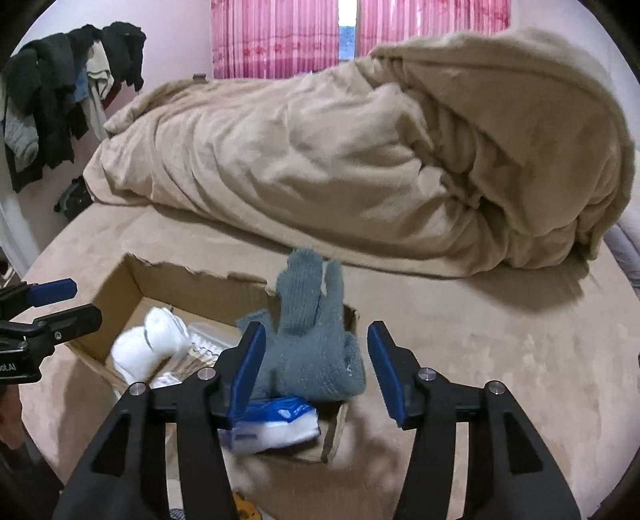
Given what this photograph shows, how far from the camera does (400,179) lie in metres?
0.251

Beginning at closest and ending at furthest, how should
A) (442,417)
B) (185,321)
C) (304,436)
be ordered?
(442,417) → (304,436) → (185,321)

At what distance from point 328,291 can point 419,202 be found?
0.557 feet

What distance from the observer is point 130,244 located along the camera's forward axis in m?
0.336

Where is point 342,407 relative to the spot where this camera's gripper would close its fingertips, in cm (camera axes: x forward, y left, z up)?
(0.2, -1.5, -5.2)

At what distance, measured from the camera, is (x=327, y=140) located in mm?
254

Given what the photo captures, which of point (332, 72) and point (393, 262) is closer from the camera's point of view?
point (393, 262)

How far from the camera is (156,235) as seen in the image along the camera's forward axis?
1.163ft

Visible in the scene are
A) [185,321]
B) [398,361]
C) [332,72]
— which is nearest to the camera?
[398,361]

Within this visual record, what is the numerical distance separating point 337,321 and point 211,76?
10.083 feet

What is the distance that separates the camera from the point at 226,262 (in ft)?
1.033

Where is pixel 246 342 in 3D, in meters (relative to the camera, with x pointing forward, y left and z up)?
(0.092, 0.028, -0.032)

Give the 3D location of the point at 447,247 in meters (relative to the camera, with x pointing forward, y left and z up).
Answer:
(0.300, -0.177, 0.020)

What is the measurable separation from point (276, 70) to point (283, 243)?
2.536 metres

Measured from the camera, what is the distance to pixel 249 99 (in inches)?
16.27

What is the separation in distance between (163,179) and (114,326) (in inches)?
10.23

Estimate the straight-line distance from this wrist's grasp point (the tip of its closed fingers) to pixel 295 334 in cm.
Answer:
4.8

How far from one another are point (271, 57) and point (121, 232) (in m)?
2.495

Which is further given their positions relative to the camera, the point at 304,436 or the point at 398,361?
the point at 304,436

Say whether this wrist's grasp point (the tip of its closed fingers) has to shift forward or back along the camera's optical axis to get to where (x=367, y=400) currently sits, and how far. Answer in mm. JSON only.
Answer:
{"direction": "forward", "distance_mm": 63}

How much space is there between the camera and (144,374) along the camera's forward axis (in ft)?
0.565

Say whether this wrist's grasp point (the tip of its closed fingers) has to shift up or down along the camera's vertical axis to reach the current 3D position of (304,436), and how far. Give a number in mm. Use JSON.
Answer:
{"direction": "down", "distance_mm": 61}

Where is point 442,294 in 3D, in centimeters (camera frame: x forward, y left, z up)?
(28.7, -16.2, -4.2)

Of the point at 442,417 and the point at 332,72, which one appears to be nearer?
the point at 442,417

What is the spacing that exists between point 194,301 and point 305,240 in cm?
15.8

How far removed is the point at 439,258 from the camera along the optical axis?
1.015ft

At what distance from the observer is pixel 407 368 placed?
0.076 m
